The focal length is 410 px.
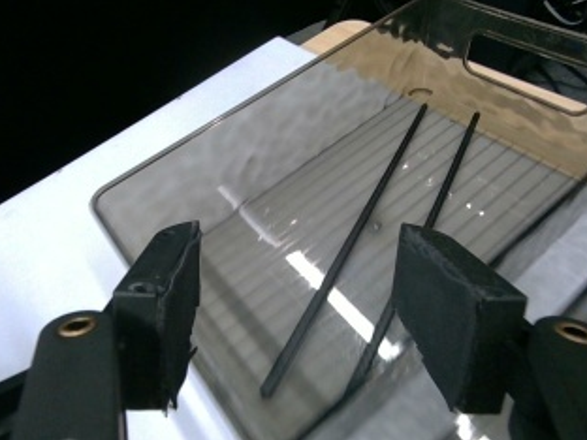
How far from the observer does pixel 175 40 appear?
0.931m

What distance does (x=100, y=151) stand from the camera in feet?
1.121

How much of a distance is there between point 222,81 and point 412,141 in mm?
186

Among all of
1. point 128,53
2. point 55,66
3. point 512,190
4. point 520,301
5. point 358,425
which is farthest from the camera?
point 128,53

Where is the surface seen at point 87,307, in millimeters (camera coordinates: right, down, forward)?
(-133, 56, 252)

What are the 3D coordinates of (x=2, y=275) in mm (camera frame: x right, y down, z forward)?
(-208, 40, 274)

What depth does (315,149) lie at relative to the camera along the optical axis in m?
0.301

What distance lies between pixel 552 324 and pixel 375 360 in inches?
5.99

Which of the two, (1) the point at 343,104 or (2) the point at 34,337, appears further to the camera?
(1) the point at 343,104

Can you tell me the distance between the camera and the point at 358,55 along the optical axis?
0.906 feet

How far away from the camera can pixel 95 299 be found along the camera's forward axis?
0.254m

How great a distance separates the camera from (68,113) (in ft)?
2.693

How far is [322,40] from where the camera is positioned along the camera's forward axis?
428 mm

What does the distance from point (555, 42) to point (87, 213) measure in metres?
0.324

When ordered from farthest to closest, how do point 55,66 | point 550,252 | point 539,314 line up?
point 55,66 → point 550,252 → point 539,314

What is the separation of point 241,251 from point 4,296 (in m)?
0.168

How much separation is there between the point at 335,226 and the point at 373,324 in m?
0.068

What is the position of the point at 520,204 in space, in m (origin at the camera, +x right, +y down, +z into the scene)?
(0.137, -0.010, 0.261)

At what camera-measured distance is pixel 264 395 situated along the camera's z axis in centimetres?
20.9

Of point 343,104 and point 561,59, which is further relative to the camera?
point 343,104

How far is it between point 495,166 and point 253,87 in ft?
0.687

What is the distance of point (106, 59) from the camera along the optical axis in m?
0.827

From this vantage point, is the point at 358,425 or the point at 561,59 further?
the point at 561,59
